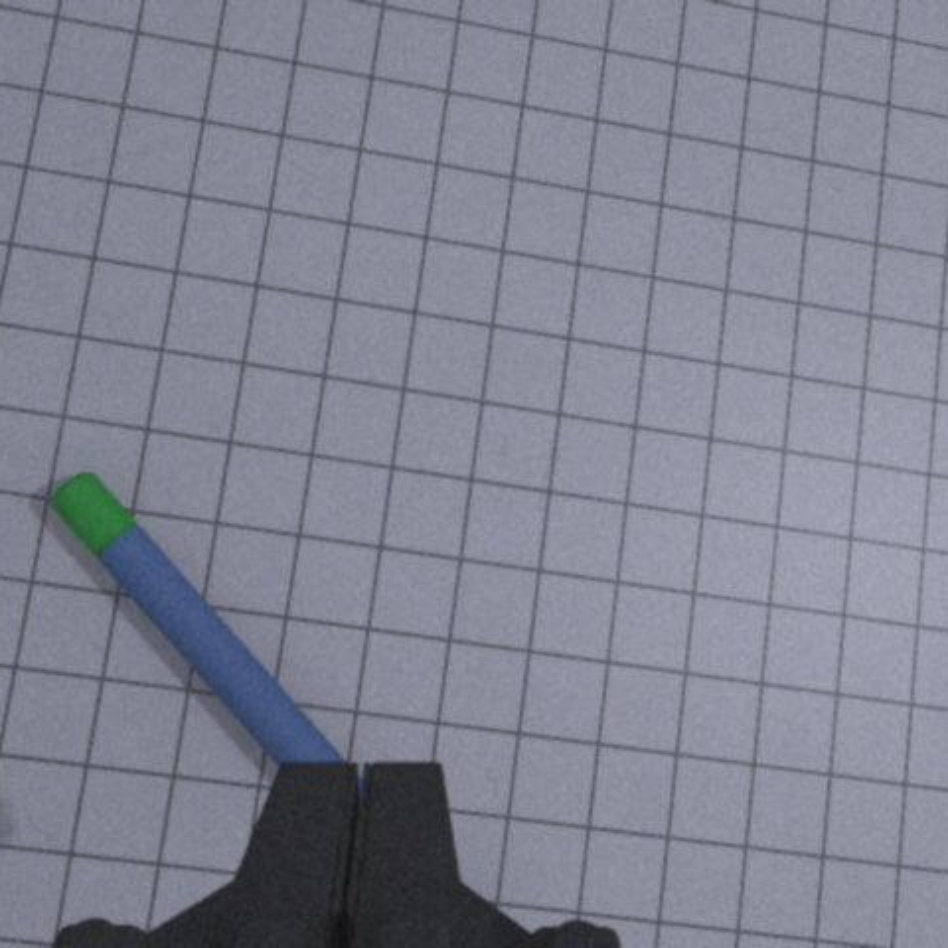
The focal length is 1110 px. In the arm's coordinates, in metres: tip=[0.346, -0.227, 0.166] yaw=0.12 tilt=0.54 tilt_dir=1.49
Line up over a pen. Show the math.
Pen: at (188, 623)
Where the gripper would land: (342, 730)
Error right in the picture ≈ -0.030 m
Error up in the picture ≈ 0.022 m
Picture right, in the arm's axes = (cos(yaw), sin(yaw)) = (cos(0.12), sin(0.12)) = (0.993, 0.120)
Picture up, in the arm's axes = (-sin(yaw), cos(yaw)) = (-0.120, 0.993)
Move = error right · picture right + error up · picture up = -0.030 · (0.993, 0.120) + 0.022 · (-0.120, 0.993) = (-0.032, 0.018) m
Goal = tip + move = (0.346, -0.227) + (-0.032, 0.018) = (0.314, -0.209) m
Length of the move = √((-0.032)² + 0.018²) = 0.037 m
Lined up to begin with (within 0.02 m)? 0.037 ≥ 0.02, so no
